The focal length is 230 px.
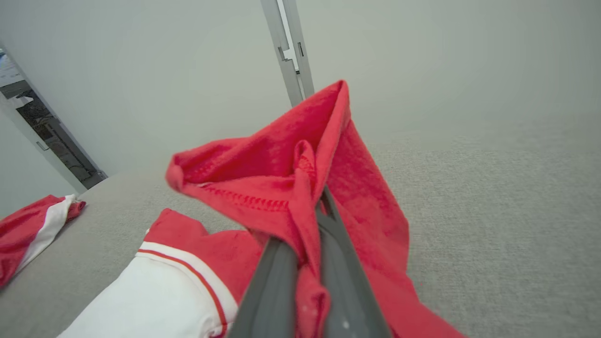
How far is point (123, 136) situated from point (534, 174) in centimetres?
116.5

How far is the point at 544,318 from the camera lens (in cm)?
13.2

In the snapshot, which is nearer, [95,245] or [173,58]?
[95,245]

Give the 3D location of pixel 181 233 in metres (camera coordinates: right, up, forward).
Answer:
(-0.131, -0.071, 0.253)

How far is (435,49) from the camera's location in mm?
543

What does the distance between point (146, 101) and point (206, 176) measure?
0.870 metres

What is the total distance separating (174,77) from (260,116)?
11.57 inches

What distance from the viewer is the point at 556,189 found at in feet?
0.665

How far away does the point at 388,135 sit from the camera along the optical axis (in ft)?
1.195

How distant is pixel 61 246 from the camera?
0.332m

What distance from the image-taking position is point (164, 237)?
9.94 inches

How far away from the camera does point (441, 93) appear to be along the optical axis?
23.40 inches

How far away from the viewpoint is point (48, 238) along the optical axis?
34.7 cm

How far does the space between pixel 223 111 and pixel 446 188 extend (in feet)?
2.248

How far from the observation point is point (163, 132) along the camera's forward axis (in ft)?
2.792

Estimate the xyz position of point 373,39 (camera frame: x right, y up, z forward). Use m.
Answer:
(0.180, 0.314, 0.558)

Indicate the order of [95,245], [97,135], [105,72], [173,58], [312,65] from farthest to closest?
[97,135] > [105,72] > [173,58] > [312,65] > [95,245]

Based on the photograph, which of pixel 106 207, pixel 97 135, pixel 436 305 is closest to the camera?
pixel 436 305

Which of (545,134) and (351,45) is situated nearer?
(545,134)

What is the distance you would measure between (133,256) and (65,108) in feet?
3.326

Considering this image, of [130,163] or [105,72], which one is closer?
[105,72]

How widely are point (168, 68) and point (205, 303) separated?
74.4cm

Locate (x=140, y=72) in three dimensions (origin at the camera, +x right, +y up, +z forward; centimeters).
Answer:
(-51.2, 31.0, 73.0)
